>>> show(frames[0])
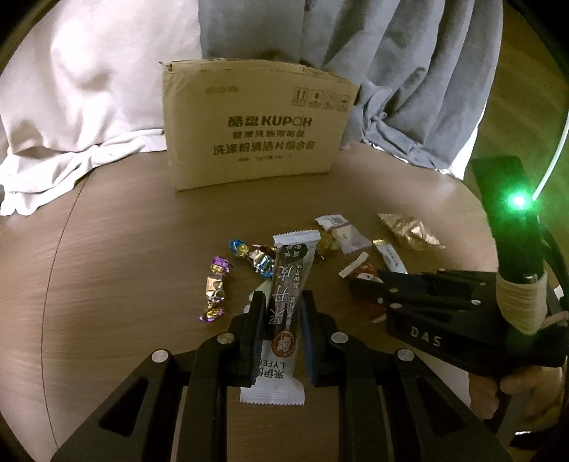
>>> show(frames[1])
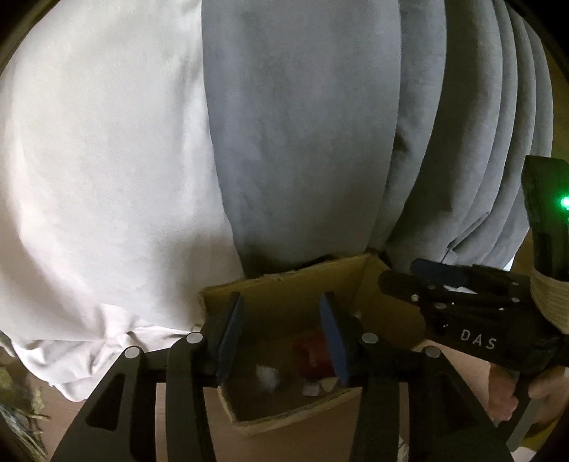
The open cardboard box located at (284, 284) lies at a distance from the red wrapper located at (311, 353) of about 11.9 cm.
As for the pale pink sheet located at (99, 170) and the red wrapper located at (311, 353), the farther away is the red wrapper.
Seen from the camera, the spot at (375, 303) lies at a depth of 29.4 cm.
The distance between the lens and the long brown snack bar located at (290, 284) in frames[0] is 11.3 cm.
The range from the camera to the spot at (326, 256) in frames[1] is 25.9 cm.
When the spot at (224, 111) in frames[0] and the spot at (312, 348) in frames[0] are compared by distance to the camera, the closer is the spot at (312, 348) in frames[0].
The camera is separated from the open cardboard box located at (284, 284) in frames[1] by 25.3 cm.
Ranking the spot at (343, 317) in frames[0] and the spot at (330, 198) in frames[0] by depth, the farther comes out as the spot at (330, 198) in frames[0].
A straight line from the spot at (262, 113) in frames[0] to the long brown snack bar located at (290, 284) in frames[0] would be 18.8 cm long.
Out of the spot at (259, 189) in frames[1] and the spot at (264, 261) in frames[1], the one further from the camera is the spot at (264, 261) in frames[1].
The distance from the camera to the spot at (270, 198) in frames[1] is 21.9 cm.
